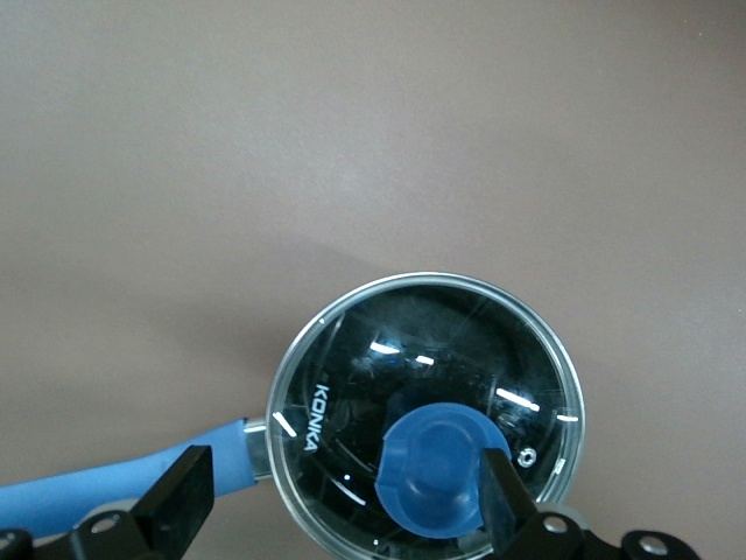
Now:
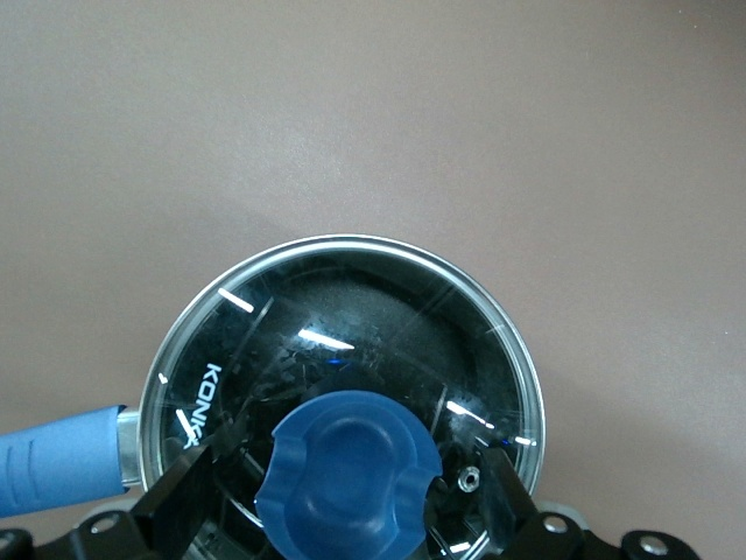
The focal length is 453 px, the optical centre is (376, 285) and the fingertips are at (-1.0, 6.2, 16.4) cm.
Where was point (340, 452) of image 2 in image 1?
[431, 447]
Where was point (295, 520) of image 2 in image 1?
[404, 499]
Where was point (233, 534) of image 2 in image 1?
[330, 505]
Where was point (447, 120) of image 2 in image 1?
[477, 145]
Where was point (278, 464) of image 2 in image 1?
[389, 460]
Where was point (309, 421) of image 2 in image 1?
[409, 427]
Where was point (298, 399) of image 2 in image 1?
[386, 404]
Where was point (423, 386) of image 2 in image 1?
[479, 380]
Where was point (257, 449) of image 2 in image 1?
[362, 447]
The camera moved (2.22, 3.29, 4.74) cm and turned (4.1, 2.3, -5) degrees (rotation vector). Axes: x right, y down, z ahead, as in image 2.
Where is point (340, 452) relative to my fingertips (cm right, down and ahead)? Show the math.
Match in image 1: (431, 447)
Lens distortion: small
Without the rotation = (431, 447) rotated by (-4.1, -2.3, 5) degrees = (398, 487)
Parallax in x = 398 - 340 = 58 px
Pixels from centre = 398 - 376 = 22 px
Depth = (focal length * move right - pixels from centre * move ahead) / parallax = (453 * 2.22 - 22 * 4.74) / 58 = (1005.66 - 104.28) / 58 = 901.38 / 58 = 15.5 cm
Right of the camera = (x - centre x) * depth / focal length = (340 - 376) * 15.5 / 453 = -1.2 cm
Down from the camera = (y - centre y) * depth / focal length = (452 - 285) * 15.5 / 453 = 5.7 cm
Offset = (right, down, depth) - fingertips = (-1.2, 5.7, 15.5) - (-1.0, 6.2, 16.4) = (-0.2, -0.5, -0.9) cm
Between the fingers? yes
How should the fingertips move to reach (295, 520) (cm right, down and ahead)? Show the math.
Match in image 1: (404, 499)
Lens distortion: small
Without the rotation = (404, 499) rotated by (-4.1, -2.3, 5) degrees = (366, 541)
Parallax in x = 366 - 295 = 71 px
Pixels from centre = 366 - 376 = -10 px
Depth = (focal length * move right - pixels from centre * move ahead) / parallax = (453 * 2.22 - (-10) * 4.74) / 71 = (1005.66 - (-47.4)) / 71 = 1053.06 / 71 = 14.8 cm
Right of the camera = (x - centre x) * depth / focal length = (295 - 376) * 14.8 / 453 = -2.6 cm
Down from the camera = (y - centre y) * depth / focal length = (520 - 285) * 14.8 / 453 = 7.7 cm
Offset = (right, down, depth) - fingertips = (-2.6, 7.7, 14.8) - (-1.0, 6.2, 16.4) = (-1.6, 1.5, -1.6) cm
Between the fingers? maybe
